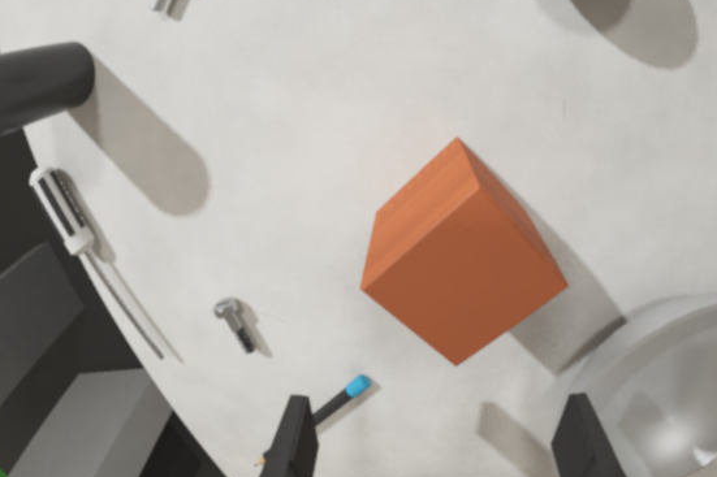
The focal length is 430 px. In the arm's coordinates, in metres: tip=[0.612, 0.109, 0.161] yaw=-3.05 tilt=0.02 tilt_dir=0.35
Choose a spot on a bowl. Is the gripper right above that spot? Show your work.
Bowl: pixel (685, 384)
Where the gripper would land: (433, 295)
Offset right in the image: about 0.145 m
Offset up in the image: about -0.054 m
Image right, in the arm's axes = (cos(yaw), sin(yaw)) = (cos(-3.05), sin(-3.05)) = (-0.996, -0.091)
Image up, in the arm's axes = (-sin(yaw), cos(yaw)) = (0.091, -0.996)
Move = offset right * image right + offset up * image up = 0.145 * (-0.996, -0.091) + (-0.054) * (0.091, -0.996) = (-0.149, 0.041) m
New position = tip + move = (0.612, 0.109) + (-0.149, 0.041) = (0.463, 0.150) m
Length of the move = sqrt((-0.149)^2 + 0.041^2) = 0.155 m
Lined up (within 0.02 m)? 0.155 >= 0.02, so no
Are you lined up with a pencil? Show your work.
Pencil: pixel (335, 403)
Where the gripper would land: (433, 295)
Offset right in the image: about -0.046 m
Offset up in the image: about -0.061 m
Image right, in the arm's axes = (cos(yaw), sin(yaw)) = (cos(-3.05), sin(-3.05)) = (-0.996, -0.091)
Image up, in the arm's axes = (-sin(yaw), cos(yaw)) = (0.091, -0.996)
Move = offset right * image right + offset up * image up = -0.046 * (-0.996, -0.091) + (-0.061) * (0.091, -0.996) = (0.040, 0.065) m
New position = tip + move = (0.612, 0.109) + (0.040, 0.065) = (0.652, 0.174) m
Length of the move = sqrt(0.040^2 + 0.065^2) = 0.076 m
Lined up (within 0.02 m)? 0.076 >= 0.02, so no
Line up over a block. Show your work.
Block: pixel (458, 256)
Where the gripper would land: (433, 295)
Offset right in the image: about 0.002 m
Offset up in the image: about 0.047 m
Image right, in the arm's axes = (cos(yaw), sin(yaw)) = (cos(-3.05), sin(-3.05)) = (-0.996, -0.091)
Image up, in the arm's axes = (-sin(yaw), cos(yaw)) = (0.091, -0.996)
Move = offset right * image right + offset up * image up = 0.002 * (-0.996, -0.091) + 0.047 * (0.091, -0.996) = (0.002, -0.047) m
New position = tip + move = (0.612, 0.109) + (0.002, -0.047) = (0.614, 0.062) m
Length of the move = sqrt(0.002^2 + (-0.047)^2) = 0.047 m
Lined up to begin with (within 0.02 m)? 0.047 >= 0.02, so no
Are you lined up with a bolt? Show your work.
Bolt: pixel (234, 322)
Where the gripper would land: (433, 295)
Offset right in the image: about -0.086 m
Offset up in the image: about -0.011 m
Image right, in the arm's axes = (cos(yaw), sin(yaw)) = (cos(-3.05), sin(-3.05)) = (-0.996, -0.091)
Image up, in the arm's axes = (-sin(yaw), cos(yaw)) = (0.091, -0.996)
Move = offset right * image right + offset up * image up = -0.086 * (-0.996, -0.091) + (-0.011) * (0.091, -0.996) = (0.085, 0.019) m
New position = tip + move = (0.612, 0.109) + (0.085, 0.019) = (0.697, 0.128) m
Length of the move = sqrt(0.085^2 + 0.019^2) = 0.087 m
Lined up (within 0.02 m)? 0.087 >= 0.02, so no
